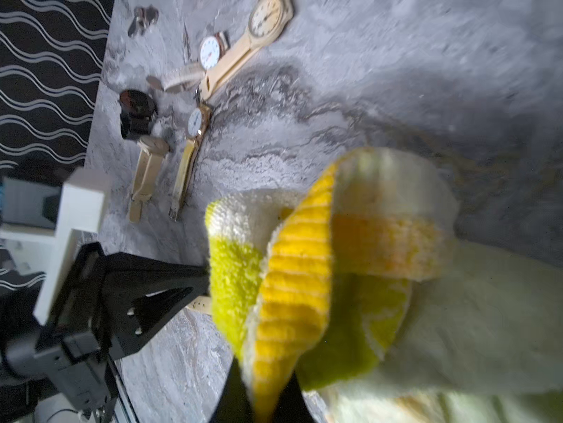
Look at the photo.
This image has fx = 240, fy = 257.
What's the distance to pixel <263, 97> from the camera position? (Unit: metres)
0.193
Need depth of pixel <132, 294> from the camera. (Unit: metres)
0.164
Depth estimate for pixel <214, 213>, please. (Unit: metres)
0.094
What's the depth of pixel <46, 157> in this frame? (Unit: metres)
0.457
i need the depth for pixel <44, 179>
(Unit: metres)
0.117
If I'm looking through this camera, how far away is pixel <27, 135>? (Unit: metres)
0.422
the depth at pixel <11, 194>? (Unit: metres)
0.113
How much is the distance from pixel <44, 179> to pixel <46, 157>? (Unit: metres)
0.510
